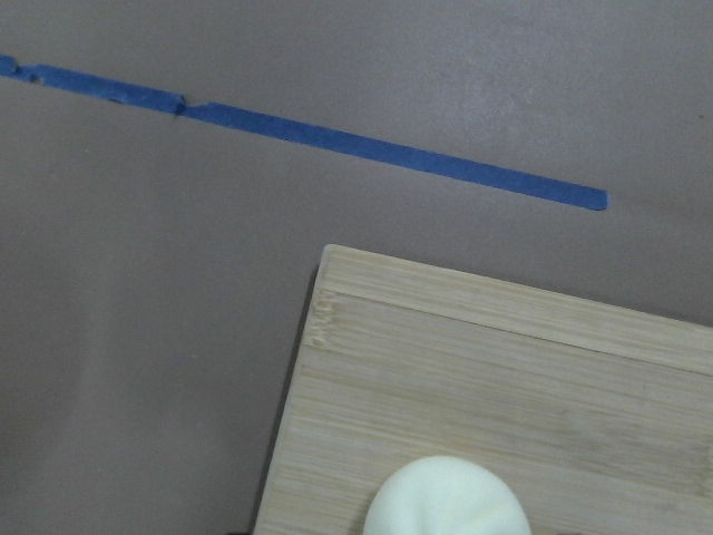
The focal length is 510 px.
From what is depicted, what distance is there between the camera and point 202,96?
0.232 meters

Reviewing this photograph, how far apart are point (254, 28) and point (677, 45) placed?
202 millimetres

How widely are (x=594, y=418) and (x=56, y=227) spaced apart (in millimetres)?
234

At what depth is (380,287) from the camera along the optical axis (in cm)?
20.5

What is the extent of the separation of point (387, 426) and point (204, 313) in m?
0.088

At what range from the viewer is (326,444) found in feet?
0.636

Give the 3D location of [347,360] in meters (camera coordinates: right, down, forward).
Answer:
(-0.004, 0.037, 0.200)

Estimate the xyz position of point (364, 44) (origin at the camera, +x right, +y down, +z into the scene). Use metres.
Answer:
(0.003, -0.103, 0.240)

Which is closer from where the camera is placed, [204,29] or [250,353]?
[250,353]

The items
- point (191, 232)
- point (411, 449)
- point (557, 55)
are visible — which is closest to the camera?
point (411, 449)

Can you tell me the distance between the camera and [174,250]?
22.1 cm

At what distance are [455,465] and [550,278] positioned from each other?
93 millimetres

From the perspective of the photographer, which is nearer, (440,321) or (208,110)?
(440,321)

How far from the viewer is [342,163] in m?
0.230

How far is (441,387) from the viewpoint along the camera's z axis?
199mm

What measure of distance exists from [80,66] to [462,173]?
17.9 cm

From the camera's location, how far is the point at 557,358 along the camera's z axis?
0.203 metres

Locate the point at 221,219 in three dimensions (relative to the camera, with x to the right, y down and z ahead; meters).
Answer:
(-0.059, -0.020, 0.224)

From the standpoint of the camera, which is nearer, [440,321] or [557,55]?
[440,321]

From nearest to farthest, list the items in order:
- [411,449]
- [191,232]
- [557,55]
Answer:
[411,449]
[191,232]
[557,55]

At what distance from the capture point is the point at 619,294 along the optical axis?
0.736 ft

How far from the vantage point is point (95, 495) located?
20.3 centimetres

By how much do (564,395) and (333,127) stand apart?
0.487ft
